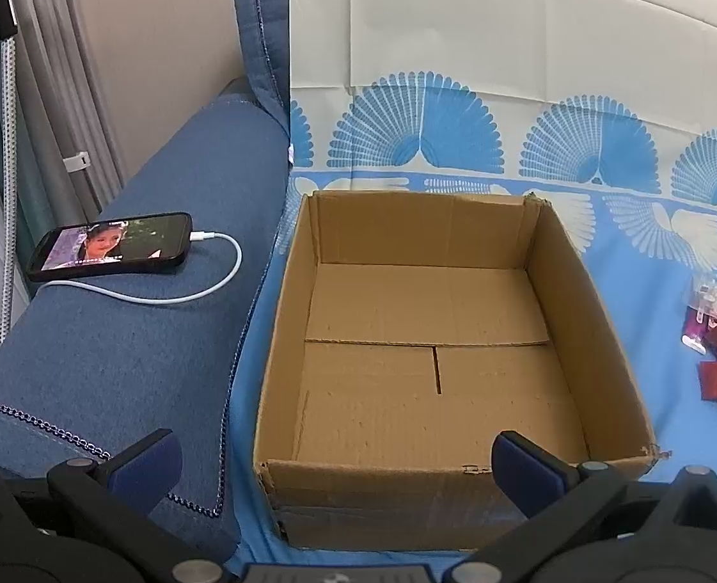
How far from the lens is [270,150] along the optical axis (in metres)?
0.667

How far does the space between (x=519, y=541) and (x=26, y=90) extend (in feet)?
2.967

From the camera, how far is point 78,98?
825mm

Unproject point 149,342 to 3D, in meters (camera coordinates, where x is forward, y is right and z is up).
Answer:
(0.349, -0.165, -0.039)

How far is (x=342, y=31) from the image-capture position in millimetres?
661

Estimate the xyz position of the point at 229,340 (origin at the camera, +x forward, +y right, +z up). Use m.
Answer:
(0.436, -0.121, -0.045)

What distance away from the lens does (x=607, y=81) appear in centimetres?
65.5

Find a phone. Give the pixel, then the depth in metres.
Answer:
(111, 245), 0.400 metres

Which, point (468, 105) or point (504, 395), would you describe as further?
point (468, 105)

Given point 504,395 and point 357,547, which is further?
point 504,395

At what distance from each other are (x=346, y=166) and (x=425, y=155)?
12.1 centimetres

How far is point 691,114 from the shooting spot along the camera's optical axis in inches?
25.80

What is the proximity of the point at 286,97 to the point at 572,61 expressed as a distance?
467 mm

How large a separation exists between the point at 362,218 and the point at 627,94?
525mm

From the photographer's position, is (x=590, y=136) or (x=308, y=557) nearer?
(x=308, y=557)

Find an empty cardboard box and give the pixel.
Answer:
(442, 352)

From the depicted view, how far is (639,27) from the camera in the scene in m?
0.607

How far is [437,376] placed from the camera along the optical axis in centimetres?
46.6

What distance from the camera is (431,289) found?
0.558 meters
